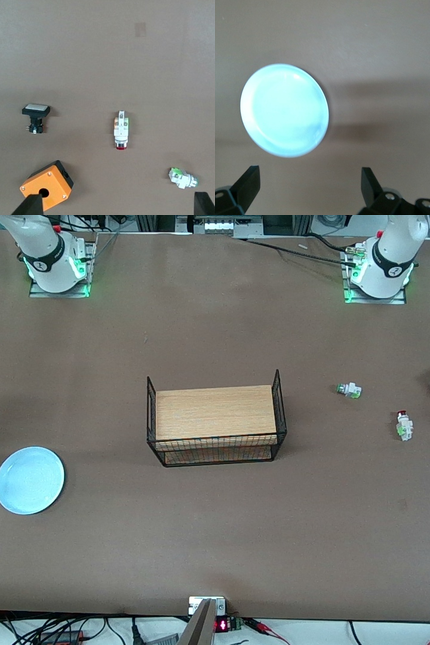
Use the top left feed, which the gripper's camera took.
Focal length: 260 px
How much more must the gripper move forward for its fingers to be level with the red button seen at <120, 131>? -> 14.9 inches
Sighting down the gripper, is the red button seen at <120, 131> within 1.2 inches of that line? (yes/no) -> no
